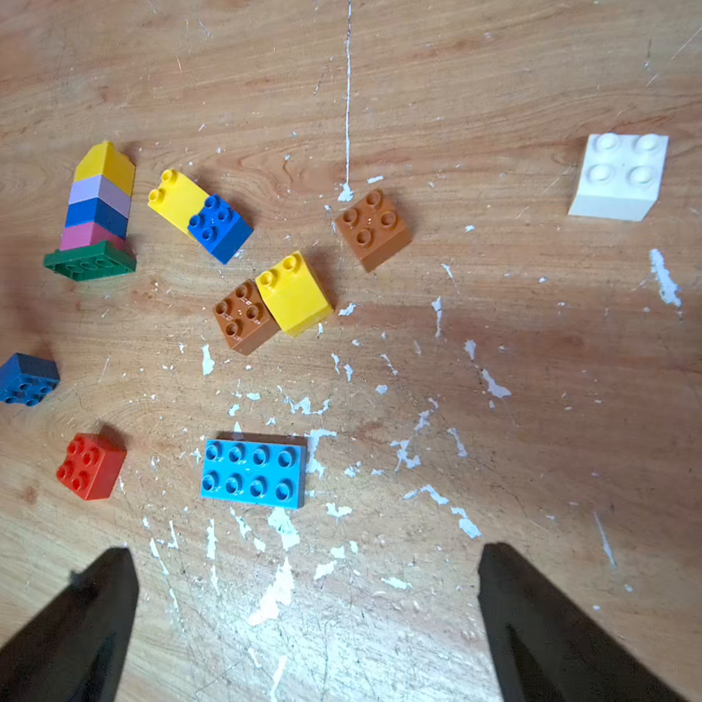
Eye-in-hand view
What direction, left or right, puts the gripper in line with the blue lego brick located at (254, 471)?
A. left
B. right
A
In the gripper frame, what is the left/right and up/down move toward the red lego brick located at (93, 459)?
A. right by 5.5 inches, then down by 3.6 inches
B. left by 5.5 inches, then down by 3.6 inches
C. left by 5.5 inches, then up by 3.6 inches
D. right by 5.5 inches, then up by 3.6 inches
B
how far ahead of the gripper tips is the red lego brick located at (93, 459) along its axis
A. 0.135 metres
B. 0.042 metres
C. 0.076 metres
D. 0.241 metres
A
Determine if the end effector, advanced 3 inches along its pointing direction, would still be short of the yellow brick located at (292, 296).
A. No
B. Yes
B
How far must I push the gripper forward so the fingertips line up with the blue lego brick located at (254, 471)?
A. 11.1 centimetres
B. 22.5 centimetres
A
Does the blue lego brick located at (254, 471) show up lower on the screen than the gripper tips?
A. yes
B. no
B
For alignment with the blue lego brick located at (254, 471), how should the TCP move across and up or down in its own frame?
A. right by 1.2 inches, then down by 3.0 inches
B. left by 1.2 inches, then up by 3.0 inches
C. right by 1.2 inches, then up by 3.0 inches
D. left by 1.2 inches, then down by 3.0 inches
D
